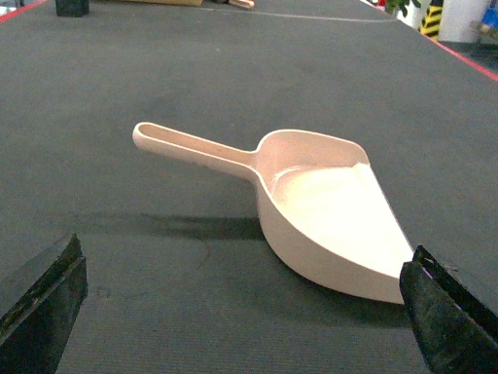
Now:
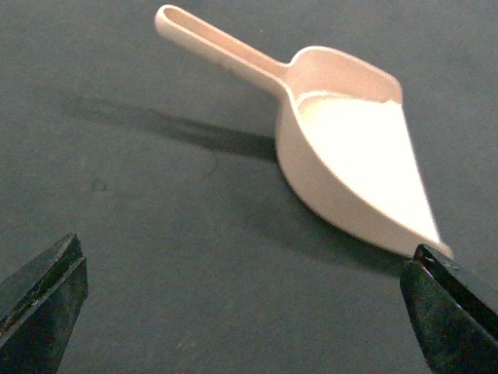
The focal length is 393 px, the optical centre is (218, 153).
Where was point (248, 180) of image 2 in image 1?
[240, 261]
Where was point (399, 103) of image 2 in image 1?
[367, 164]
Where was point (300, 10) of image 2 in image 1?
[264, 99]
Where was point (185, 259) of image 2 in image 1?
[191, 347]
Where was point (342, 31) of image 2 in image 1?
[306, 110]
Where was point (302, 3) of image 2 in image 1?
[265, 93]
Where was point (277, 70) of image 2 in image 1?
[246, 158]
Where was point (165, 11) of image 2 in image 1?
[140, 127]
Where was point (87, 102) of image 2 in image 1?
[84, 218]
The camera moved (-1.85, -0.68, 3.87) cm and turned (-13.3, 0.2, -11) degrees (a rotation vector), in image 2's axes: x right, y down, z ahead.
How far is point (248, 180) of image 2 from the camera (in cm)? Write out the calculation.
Match in image 1: (240, 261)
Lens distortion: small
Corrected for the turn = (240, 261) rotated by (13.3, -0.2, 11) degrees = (226, 170)
Parallax in x = 226 − 248 = -22 px
Pixels from centre = 226 − 218 = 8 px
Depth = (focal length × move right − pixels from centre × move ahead) / parallax = (393 × (-1.85) − 8 × 3.87) / (-22) = (-727.05 − 30.96) / (-22) = -758.01 / (-22) = 34.5 cm
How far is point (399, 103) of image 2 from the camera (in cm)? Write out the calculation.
Match in image 1: (367, 164)
Lens distortion: small
Corrected for the turn = (367, 164) rotated by (13.3, -0.2, 11) degrees = (371, 101)
Parallax in x = 371 − 399 = -28 px
Pixels from centre = 371 − 218 = 153 px
Depth = (focal length × move right − pixels from centre × move ahead) / parallax = (393 × (-1.85) − 153 × 3.87) / (-28) = (-727.05 − 592.11) / (-28) = -1319.16 / (-28) = 47.1 cm
